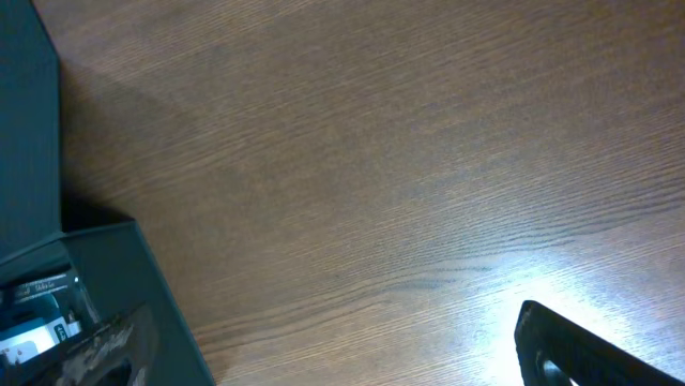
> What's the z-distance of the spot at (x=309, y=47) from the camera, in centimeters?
I'd estimate 30.9 cm.
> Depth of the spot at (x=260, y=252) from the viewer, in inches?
Depth: 12.7 in.
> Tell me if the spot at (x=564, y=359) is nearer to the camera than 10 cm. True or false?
true
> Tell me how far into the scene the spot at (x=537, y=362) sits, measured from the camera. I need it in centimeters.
It's about 8.4 cm away.
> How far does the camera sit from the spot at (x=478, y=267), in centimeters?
Depth: 31.4 cm.
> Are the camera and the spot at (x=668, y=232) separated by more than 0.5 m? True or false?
false
